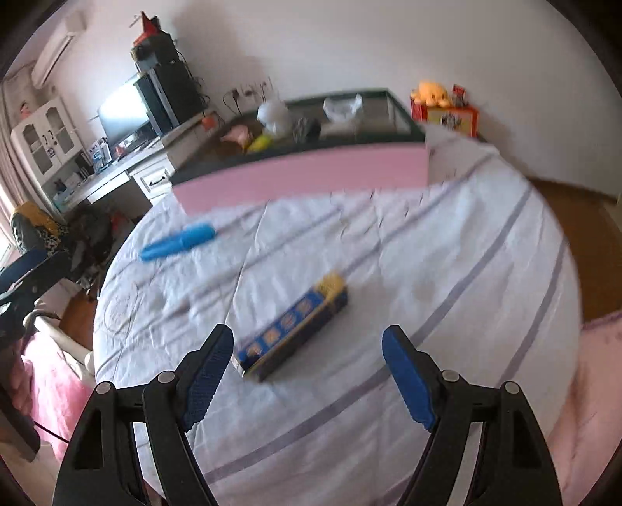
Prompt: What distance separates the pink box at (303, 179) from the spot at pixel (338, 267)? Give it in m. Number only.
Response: 0.101

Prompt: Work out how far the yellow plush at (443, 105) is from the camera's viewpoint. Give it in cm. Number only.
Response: 78.5

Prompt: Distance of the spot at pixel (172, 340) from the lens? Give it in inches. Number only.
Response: 6.2

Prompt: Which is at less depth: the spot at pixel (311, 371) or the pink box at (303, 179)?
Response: spot at pixel (311, 371)

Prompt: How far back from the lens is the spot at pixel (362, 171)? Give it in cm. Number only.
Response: 20.1

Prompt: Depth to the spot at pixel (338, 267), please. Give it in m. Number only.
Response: 0.167

